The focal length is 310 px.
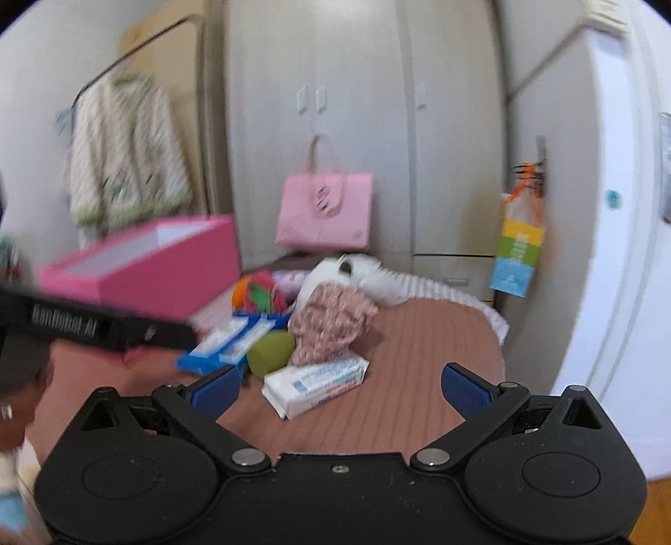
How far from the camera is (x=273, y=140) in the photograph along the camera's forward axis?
1056 millimetres

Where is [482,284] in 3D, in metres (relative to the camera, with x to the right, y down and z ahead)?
(0.568, -0.047, 1.156)

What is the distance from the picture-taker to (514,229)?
25.35 inches

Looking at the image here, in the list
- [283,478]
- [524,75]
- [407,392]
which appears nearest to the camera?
[283,478]

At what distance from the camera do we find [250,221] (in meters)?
1.199

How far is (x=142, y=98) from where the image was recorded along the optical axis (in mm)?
916

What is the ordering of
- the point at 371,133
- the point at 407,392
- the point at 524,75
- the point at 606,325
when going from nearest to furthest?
the point at 407,392
the point at 606,325
the point at 524,75
the point at 371,133

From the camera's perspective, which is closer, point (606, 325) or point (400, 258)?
point (606, 325)

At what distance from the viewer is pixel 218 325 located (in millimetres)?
384

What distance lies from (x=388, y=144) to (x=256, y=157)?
19.74 inches

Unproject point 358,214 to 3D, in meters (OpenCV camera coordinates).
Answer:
(0.060, -0.267, 0.991)

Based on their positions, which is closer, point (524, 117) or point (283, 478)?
point (283, 478)

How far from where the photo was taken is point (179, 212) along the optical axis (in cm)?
126.4

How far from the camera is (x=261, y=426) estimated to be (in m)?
0.230

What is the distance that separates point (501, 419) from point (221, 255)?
476 mm

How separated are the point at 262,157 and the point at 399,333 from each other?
99.6 centimetres

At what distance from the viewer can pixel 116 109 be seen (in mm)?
818

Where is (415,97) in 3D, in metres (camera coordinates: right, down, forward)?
(0.267, -0.700, 0.915)

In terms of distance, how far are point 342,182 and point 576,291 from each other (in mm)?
787

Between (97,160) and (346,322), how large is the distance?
3.841ft

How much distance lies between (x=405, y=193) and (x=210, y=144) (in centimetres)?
88.4

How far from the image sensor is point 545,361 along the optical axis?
0.614 meters

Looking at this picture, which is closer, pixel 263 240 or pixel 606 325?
pixel 606 325
